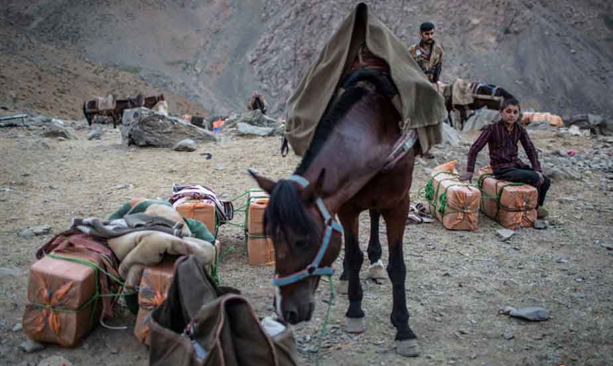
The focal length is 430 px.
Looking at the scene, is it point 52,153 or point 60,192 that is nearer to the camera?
point 60,192

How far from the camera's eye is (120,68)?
1244 inches

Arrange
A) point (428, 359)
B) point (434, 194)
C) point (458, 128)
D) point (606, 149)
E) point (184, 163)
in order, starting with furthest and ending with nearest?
point (458, 128)
point (606, 149)
point (184, 163)
point (434, 194)
point (428, 359)

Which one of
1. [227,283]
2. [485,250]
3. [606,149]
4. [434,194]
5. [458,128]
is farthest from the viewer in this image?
[458,128]

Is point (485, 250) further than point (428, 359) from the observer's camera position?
Yes

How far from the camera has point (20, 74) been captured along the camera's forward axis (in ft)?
72.2

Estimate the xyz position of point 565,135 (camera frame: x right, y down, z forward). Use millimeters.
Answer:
(6736, -1242, 11234)

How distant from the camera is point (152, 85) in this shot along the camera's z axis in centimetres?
3059

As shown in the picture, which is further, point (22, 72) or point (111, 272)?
point (22, 72)

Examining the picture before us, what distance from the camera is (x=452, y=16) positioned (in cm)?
2916

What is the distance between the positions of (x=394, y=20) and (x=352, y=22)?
2869 centimetres

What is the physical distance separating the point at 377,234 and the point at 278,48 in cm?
2975

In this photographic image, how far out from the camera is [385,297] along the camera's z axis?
11.2 feet

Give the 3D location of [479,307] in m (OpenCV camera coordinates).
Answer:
(1.28, 0.93, 3.21)

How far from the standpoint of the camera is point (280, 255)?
197 cm

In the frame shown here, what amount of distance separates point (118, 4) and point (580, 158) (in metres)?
38.9

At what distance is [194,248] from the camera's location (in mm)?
2711

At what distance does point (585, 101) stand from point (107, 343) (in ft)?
97.3

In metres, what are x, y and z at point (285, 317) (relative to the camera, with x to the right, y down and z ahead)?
(-0.10, 0.63, 2.02)

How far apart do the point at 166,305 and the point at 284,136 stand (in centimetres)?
164

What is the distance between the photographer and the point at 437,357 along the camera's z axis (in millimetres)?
2641

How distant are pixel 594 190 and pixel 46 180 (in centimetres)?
821

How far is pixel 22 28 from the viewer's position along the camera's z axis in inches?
1363
